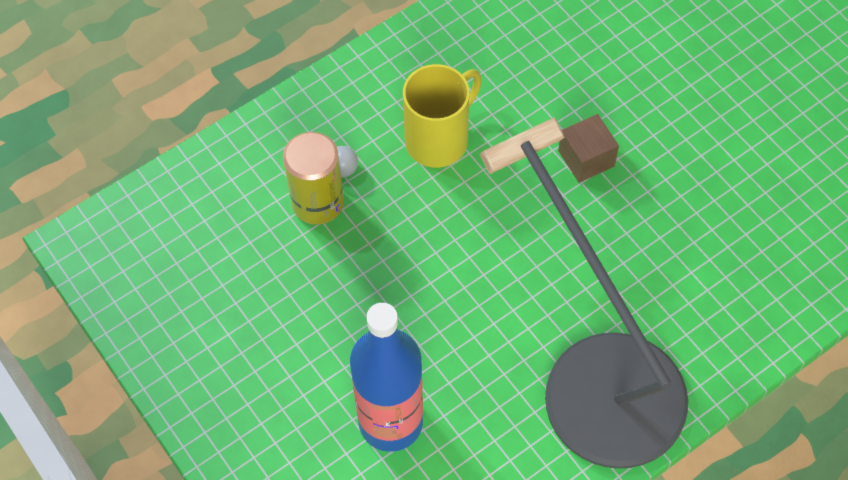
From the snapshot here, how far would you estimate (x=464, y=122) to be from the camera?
179.4cm

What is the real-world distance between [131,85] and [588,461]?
141.4 centimetres

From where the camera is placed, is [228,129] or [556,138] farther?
[228,129]

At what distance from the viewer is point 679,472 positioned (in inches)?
94.11

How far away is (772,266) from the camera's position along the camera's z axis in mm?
1786

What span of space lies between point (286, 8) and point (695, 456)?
1.16m

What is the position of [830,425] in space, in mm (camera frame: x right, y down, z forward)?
(679, 310, 2425)

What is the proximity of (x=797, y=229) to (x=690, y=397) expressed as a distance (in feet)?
0.88

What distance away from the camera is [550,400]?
169.1cm

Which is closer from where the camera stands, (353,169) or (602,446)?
(602,446)

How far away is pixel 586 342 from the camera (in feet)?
5.65

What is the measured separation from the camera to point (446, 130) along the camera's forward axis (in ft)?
5.83

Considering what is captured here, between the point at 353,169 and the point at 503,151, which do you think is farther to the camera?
the point at 353,169

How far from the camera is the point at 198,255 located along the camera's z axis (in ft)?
5.91

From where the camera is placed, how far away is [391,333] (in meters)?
1.44

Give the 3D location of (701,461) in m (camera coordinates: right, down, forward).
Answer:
(0.459, 0.366, 2.399)

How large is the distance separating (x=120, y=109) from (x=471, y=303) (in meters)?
1.18
